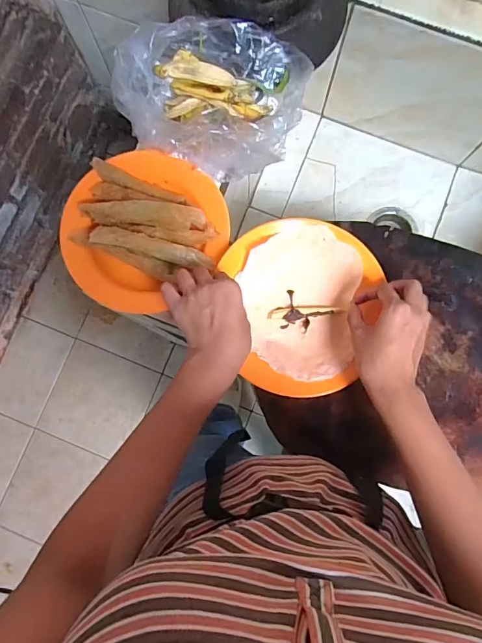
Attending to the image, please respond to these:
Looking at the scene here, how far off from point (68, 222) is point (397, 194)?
64.0 cm

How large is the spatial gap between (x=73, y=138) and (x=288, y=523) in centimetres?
129.4

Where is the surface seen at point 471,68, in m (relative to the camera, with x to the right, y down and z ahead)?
(0.351, -0.386, 0.667)

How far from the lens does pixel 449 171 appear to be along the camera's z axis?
0.884m

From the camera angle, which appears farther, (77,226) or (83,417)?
(83,417)

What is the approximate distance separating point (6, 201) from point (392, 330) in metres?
1.050

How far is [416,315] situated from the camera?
0.445 meters

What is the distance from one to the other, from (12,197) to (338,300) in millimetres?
962

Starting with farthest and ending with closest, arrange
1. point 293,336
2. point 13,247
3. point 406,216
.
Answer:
point 13,247 → point 406,216 → point 293,336

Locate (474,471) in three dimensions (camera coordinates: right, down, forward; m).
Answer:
(0.281, 0.181, 0.527)

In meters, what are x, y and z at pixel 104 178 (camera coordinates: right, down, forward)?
(-0.178, -0.187, 0.573)

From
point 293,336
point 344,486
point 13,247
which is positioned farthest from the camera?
point 13,247

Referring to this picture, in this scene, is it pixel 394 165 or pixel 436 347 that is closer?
pixel 436 347

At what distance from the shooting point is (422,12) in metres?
0.628

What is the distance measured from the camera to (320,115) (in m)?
0.904

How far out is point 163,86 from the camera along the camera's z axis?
598mm

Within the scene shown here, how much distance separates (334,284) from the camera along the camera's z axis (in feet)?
1.804

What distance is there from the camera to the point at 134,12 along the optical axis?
36.54 inches

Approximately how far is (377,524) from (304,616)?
205 mm

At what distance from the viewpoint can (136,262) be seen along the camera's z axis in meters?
0.550

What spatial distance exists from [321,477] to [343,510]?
3.6 centimetres

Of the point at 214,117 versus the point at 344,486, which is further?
the point at 214,117

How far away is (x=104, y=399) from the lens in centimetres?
131.7
